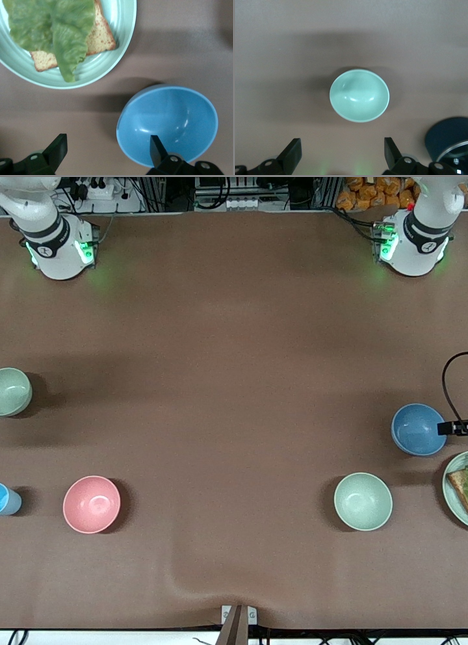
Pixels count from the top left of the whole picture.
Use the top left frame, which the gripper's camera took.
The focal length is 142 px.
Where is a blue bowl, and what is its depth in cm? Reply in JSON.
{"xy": [167, 122], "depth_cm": 24.1}
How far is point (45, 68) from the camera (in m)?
0.193
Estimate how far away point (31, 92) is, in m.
0.233
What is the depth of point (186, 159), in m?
0.211
